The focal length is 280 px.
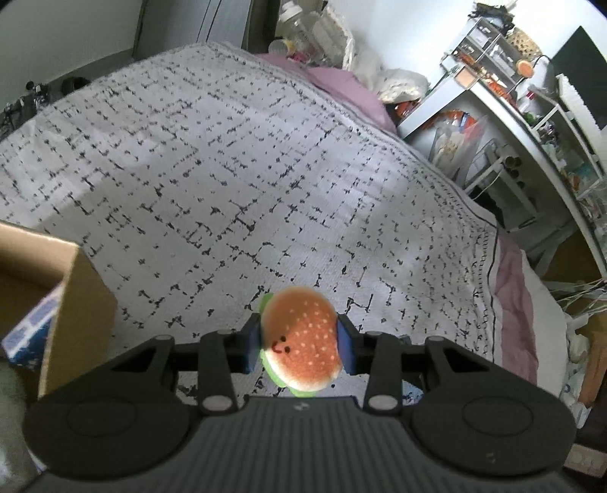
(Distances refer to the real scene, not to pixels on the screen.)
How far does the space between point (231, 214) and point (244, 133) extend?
146 millimetres

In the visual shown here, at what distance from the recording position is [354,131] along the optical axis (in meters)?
0.472

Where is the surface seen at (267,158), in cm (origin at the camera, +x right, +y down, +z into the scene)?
(-4.2, -12.0, 34.3)

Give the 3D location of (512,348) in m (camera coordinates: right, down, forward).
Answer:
(0.354, 0.158, 0.355)

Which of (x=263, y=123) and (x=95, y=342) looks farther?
(x=263, y=123)

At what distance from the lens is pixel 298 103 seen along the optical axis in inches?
17.21

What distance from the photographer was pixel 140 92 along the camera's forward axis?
12.33 inches

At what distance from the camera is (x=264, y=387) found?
200 mm

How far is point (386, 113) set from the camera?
60.3cm

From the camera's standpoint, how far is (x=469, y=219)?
0.496 meters

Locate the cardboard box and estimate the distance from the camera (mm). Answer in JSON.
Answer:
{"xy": [76, 303], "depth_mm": 111}

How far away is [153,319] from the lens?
19.5 cm

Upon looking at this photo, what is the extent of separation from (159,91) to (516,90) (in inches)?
36.92

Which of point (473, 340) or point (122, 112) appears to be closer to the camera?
point (122, 112)

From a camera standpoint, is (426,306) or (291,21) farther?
(291,21)

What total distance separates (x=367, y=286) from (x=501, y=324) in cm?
30.2

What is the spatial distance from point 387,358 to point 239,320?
6.29 inches

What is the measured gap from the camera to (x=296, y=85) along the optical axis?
461 millimetres

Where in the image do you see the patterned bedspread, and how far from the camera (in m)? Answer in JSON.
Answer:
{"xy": [266, 170], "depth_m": 0.330}

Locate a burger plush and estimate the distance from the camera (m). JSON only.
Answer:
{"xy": [300, 341], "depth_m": 0.127}
